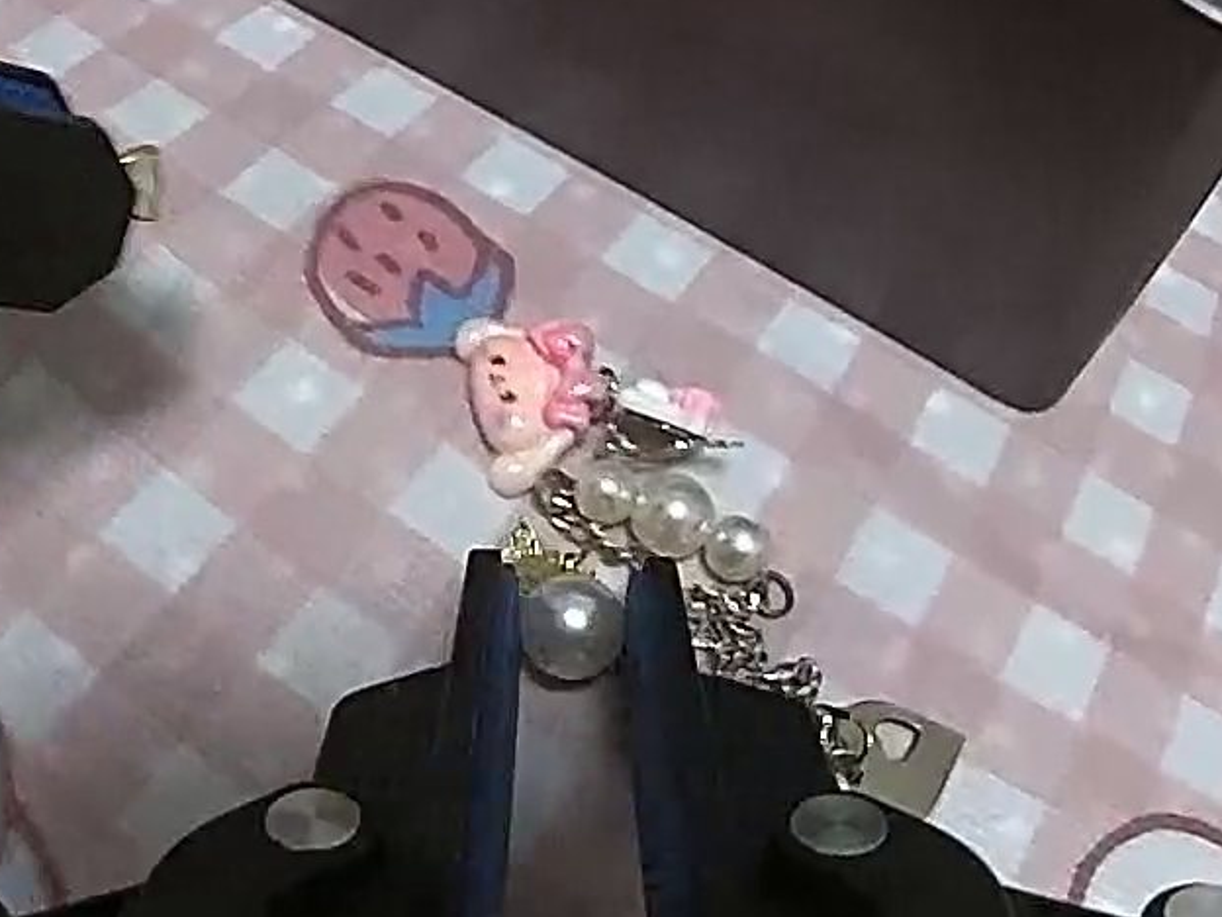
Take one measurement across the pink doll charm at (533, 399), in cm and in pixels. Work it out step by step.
Real size ≈ 1.6 cm
Edges: (472, 415), (603, 381)
Apparent size = sqrt((603 - 472)^2 + (415 - 381)^2) = 135 px
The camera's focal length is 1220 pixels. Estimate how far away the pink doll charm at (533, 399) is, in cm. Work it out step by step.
Distance = focal length * real size / apparent size = 1220 * 1.6 / 135 = 14.5 cm
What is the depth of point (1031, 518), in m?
0.147
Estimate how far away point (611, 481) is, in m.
0.140
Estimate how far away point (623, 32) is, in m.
0.155
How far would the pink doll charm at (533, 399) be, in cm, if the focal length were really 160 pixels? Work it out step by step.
Distance = focal length * real size / apparent size = 160 * 1.6 / 135 = 1.9 cm
